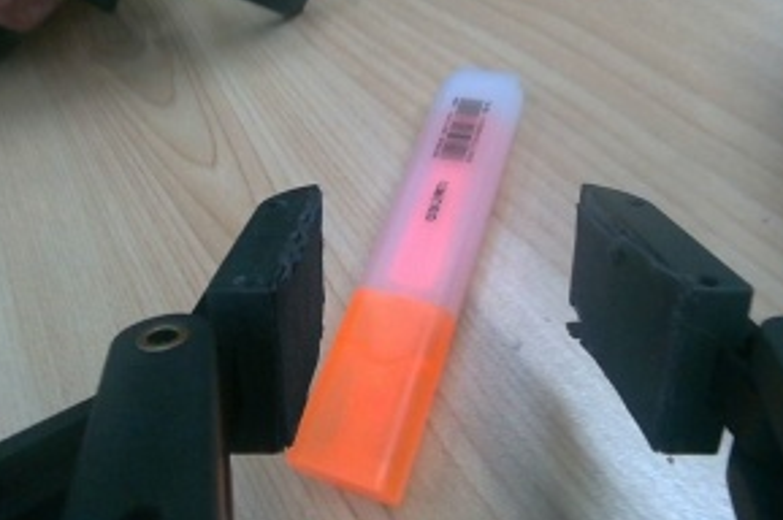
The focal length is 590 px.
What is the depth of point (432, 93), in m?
0.194
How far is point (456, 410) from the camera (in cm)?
13.0
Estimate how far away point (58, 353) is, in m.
0.154
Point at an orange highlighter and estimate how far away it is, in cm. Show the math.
Position in the image: (424, 277)
Edge pixels: (373, 263), (465, 296)
Size in pixels = √((465 - 373)² + (296 - 263)²) = 98 px
Physical size ≈ 2.3 cm
Distance = focal length · physical size / size in pixels = 590 · 2.3 / 98 = 13.8 cm
